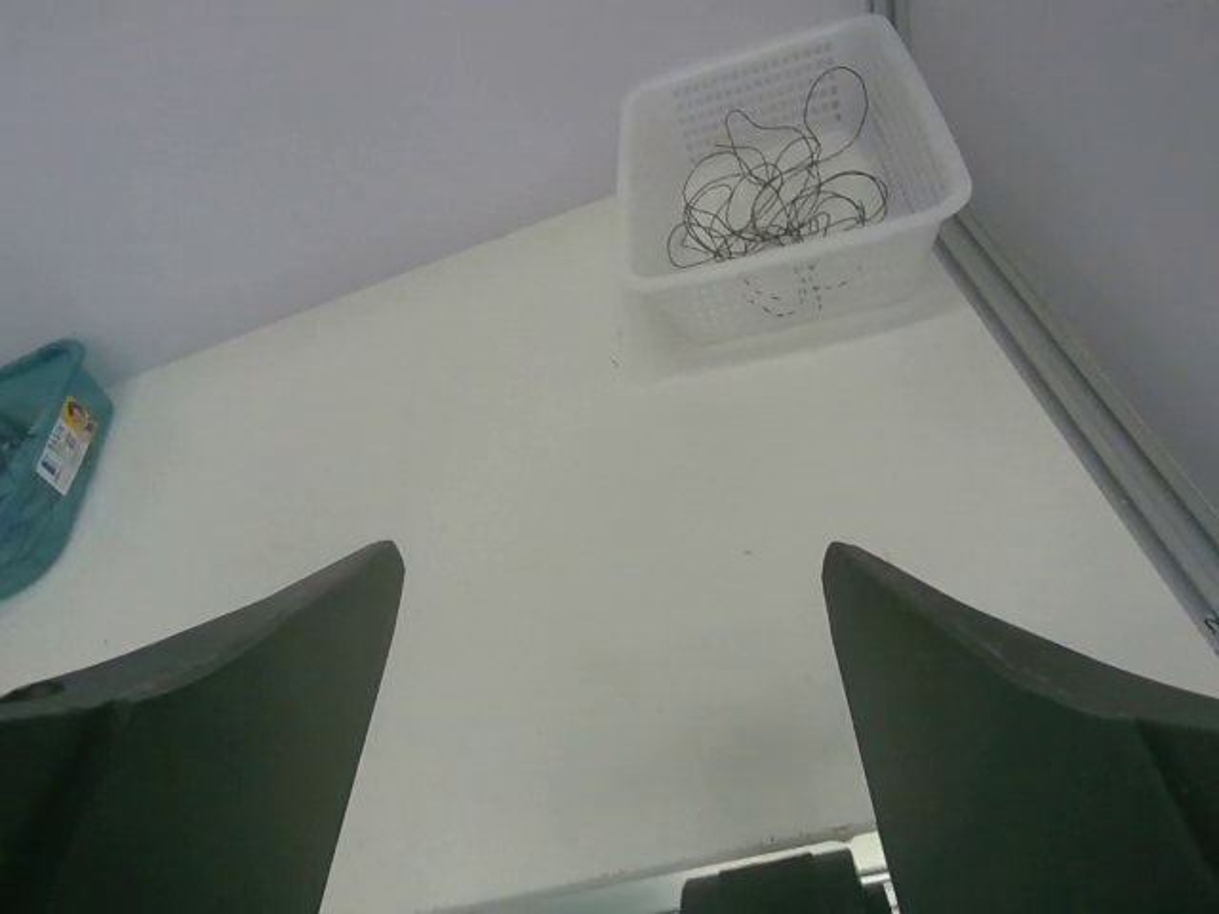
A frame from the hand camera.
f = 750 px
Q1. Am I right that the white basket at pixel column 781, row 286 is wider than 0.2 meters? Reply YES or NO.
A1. YES

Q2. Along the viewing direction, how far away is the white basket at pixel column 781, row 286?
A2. 597 millimeters

